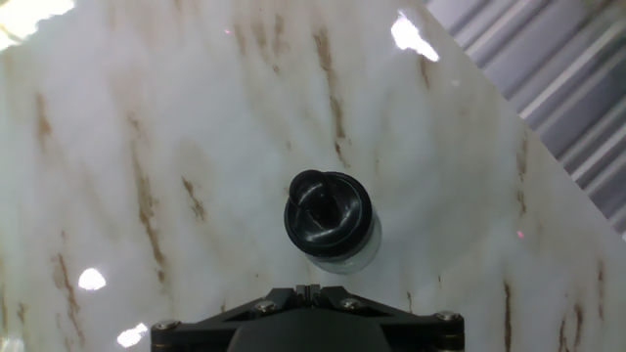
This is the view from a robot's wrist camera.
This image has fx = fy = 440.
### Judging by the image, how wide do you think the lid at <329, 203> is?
About 61 millimeters.

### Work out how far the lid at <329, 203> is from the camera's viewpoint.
About 284 millimeters.

